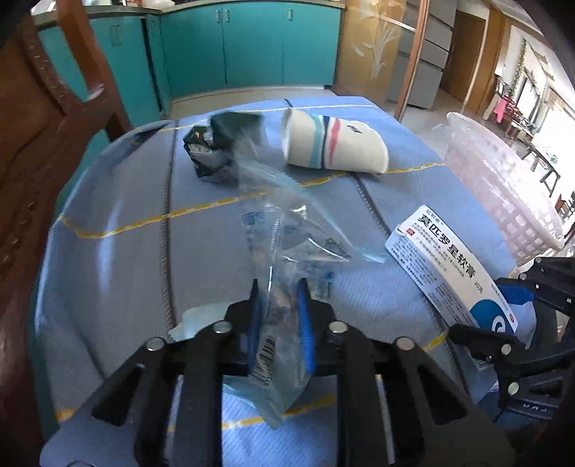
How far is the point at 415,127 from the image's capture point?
1284 mm

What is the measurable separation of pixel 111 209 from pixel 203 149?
0.394 ft

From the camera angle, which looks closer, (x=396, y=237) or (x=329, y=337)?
(x=329, y=337)

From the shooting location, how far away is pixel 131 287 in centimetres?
13.9

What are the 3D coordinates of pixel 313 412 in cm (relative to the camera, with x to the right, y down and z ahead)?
(2.1, 10.7, 9.6)

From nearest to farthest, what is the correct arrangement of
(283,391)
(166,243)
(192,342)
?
(192,342) → (283,391) → (166,243)

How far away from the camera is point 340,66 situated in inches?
50.68

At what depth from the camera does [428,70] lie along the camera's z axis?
3.930 ft

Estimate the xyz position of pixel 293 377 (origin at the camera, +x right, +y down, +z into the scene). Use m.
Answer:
(0.009, 0.083, 0.105)

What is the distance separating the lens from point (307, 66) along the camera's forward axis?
1320 millimetres

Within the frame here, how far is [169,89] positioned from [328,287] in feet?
5.542

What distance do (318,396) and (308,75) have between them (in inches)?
72.25

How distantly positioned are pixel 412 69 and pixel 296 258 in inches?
44.48

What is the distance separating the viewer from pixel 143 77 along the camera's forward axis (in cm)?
75.3

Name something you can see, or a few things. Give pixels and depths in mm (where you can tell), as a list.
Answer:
- paper cup (334,145): 175 mm
- crumpled black wrapper (212,147): 169 mm
- blue cloth (118,272): 145 mm
- wooden chair (40,118)
- clear plastic bag (284,247)
- white scrap (198,319)

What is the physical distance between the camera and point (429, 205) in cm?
18.6

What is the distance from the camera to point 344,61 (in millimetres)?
1222

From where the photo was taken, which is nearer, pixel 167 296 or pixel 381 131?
pixel 167 296
